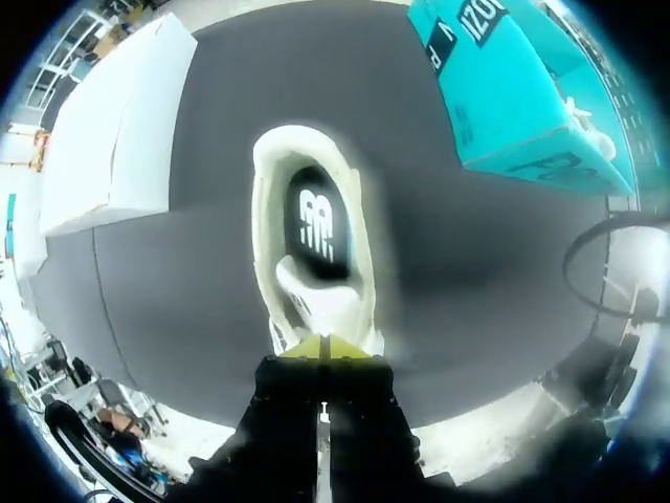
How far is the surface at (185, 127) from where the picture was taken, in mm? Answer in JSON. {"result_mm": 206}
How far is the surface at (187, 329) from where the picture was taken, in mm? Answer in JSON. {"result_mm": 242}
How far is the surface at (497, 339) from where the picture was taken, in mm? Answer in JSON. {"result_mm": 238}
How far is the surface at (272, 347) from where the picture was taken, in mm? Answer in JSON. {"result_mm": 240}
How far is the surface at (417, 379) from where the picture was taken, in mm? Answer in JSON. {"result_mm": 245}
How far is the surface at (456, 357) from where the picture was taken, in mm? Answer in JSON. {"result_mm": 241}
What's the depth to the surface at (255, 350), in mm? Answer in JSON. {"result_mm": 242}
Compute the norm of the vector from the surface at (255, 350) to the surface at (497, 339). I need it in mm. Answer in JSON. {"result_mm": 340}
